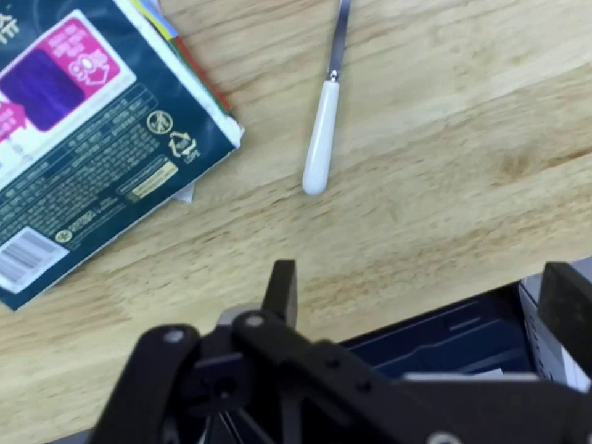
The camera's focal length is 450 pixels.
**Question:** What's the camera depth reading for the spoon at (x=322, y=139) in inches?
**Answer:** The range from the camera to the spoon at (x=322, y=139) is 9.3in.

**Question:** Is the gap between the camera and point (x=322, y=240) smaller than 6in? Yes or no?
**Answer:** No.

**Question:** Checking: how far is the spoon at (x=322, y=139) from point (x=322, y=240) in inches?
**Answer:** The straight-line distance between the spoon at (x=322, y=139) and point (x=322, y=240) is 2.5in.

